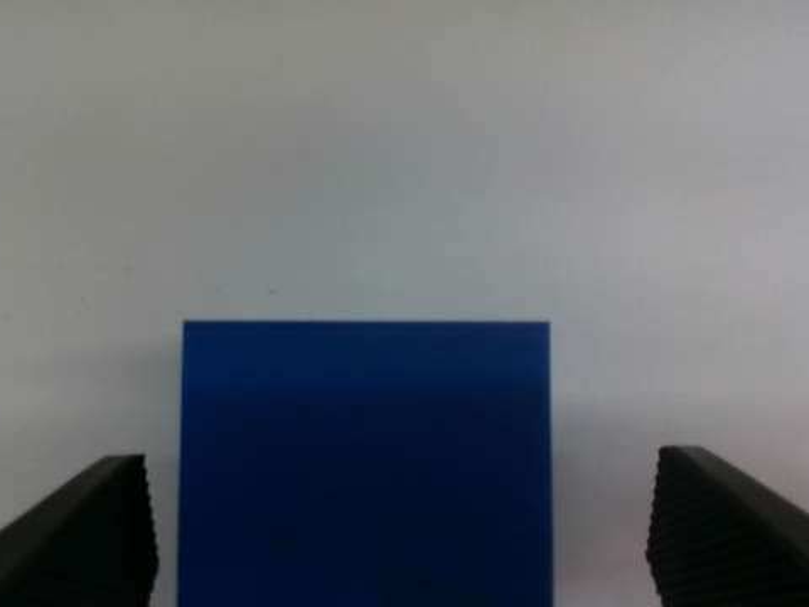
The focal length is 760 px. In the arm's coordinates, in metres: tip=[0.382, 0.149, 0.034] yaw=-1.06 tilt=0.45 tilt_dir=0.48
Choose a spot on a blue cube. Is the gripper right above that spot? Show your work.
Blue cube: pixel (364, 456)
Going straight down, the gripper lands at: (412, 512)
Offset right in the image ≈ -0.008 m
Offset up in the image ≈ 0.010 m
Image right, in the arm's axes = (cos(yaw), sin(yaw)) = (cos(-1.06), sin(-1.06)) = (0.489, -0.872)
Image up, in the arm's axes = (-sin(yaw), cos(yaw)) = (0.872, 0.489)
Move = offset right × image right + offset up × image up = -0.008 × (0.489, -0.872) + 0.010 × (0.872, 0.489) = (0.005, 0.012) m
Goal = tip + move = (0.382, 0.149) + (0.005, 0.012) = (0.387, 0.161) m
Length of the move = √(0.005² + 0.012²) = 0.013 m
Lined up (within 0.02 m)? 0.013 < 0.02, so yes
